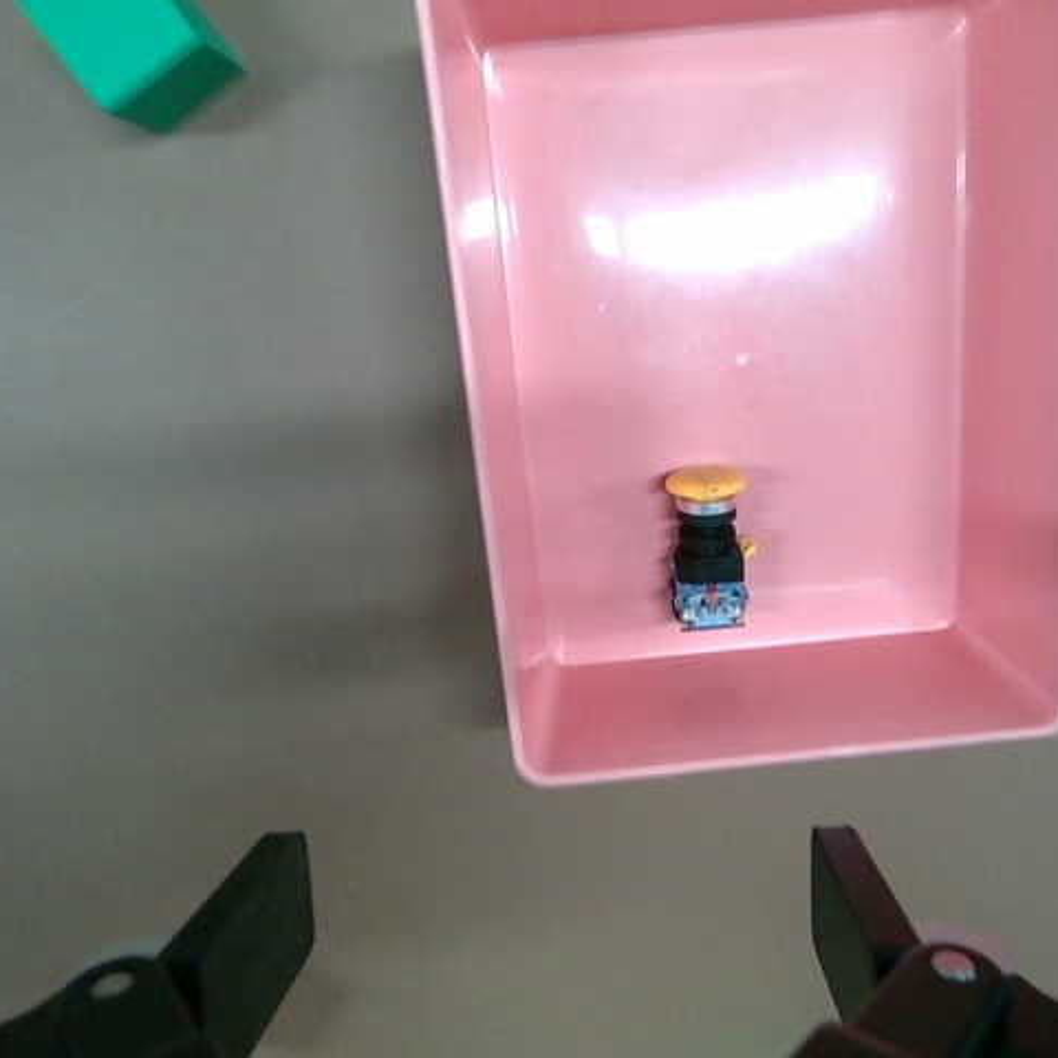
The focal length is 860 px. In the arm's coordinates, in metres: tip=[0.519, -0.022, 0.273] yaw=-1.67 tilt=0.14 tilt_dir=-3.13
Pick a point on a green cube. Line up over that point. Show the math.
Green cube: pixel (150, 60)
Spot straight below the gripper: (582, 514)
Error right in the picture ≈ -0.163 m
Error up in the picture ≈ 0.197 m
Picture right, in the arm's axes = (cos(yaw), sin(yaw)) = (cos(-1.67), sin(-1.67)) = (-0.099, -0.995)
Picture up, in the arm's axes = (-sin(yaw), cos(yaw)) = (0.995, -0.099)
Move = error right × picture right + error up × picture up = -0.163 × (-0.099, -0.995) + 0.197 × (0.995, -0.099) = (0.212, 0.143) m
Target = tip + move = (0.519, -0.022) + (0.212, 0.143) = (0.731, 0.121) m
Distance to move = √(0.212² + 0.143²) = 0.256 m
Lined up already (within 0.02 m)? 0.256 ≥ 0.02, so no
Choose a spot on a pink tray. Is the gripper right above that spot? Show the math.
Pink tray: pixel (785, 241)
Spot straight below the gripper: (582, 514)
Error right in the picture ≈ 0.098 m
Error up in the picture ≈ 0.130 m
Picture right, in the arm's axes = (cos(yaw), sin(yaw)) = (cos(-1.67), sin(-1.67)) = (-0.099, -0.995)
Picture up, in the arm's axes = (-sin(yaw), cos(yaw)) = (0.995, -0.099)
Move = error right × picture right + error up × picture up = 0.098 × (-0.099, -0.995) + 0.130 × (0.995, -0.099) = (0.120, -0.110) m
Target = tip + move = (0.519, -0.022) + (0.120, -0.110) = (0.639, -0.132) m
Distance to move = √(0.120² + (-0.110)²) = 0.163 m
Lined up (within 0.02 m)? 0.163 ≥ 0.02, so no
